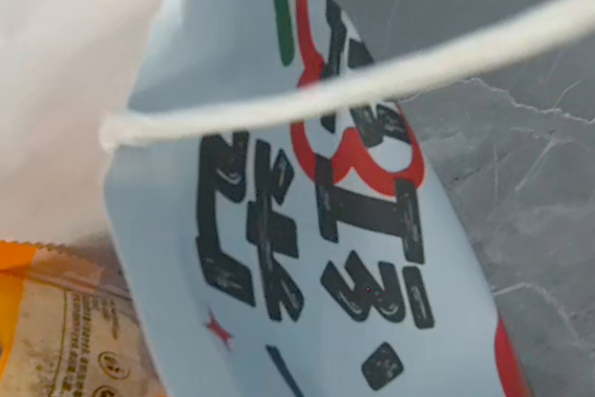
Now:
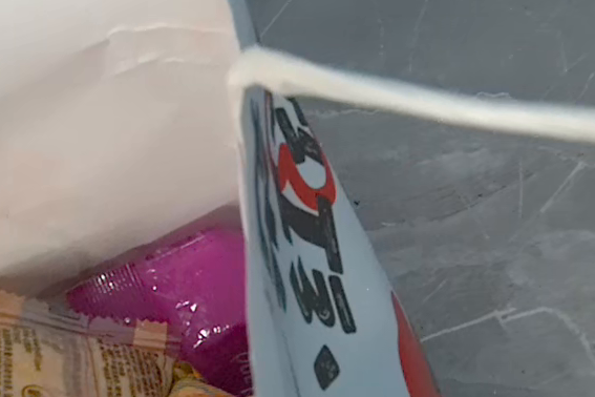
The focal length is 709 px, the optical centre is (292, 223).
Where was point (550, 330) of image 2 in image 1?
[529, 305]
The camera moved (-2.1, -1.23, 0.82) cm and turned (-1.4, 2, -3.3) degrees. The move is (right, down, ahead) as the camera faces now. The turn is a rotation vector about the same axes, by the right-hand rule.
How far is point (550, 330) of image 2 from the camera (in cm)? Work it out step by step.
Match in image 1: (529, 305)
Lens distortion: small, but non-square pixels can throw off triangulation
Depth ≈ 31.4 cm
